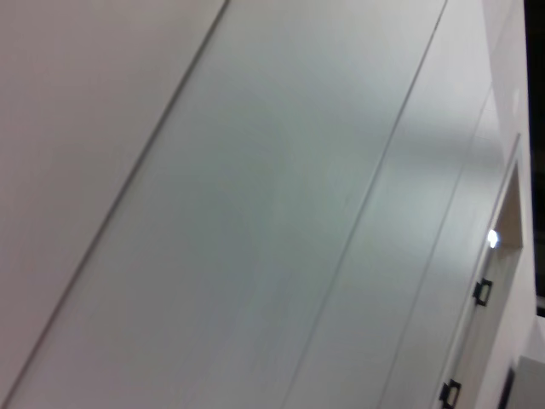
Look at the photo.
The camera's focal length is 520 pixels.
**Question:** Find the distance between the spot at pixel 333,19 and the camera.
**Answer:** I'd estimate 330 mm.

